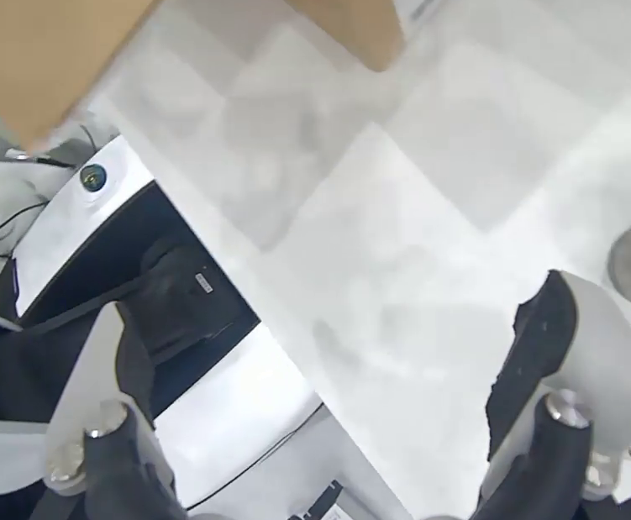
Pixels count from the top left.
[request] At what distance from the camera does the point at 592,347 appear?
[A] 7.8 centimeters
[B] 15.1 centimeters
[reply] [A] 7.8 centimeters
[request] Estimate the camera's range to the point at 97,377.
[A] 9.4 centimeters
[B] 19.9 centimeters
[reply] [A] 9.4 centimeters
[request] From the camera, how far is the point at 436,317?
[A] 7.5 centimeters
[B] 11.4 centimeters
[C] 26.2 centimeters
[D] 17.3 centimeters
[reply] [C] 26.2 centimeters
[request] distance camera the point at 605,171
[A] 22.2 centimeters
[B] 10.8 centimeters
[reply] [A] 22.2 centimeters
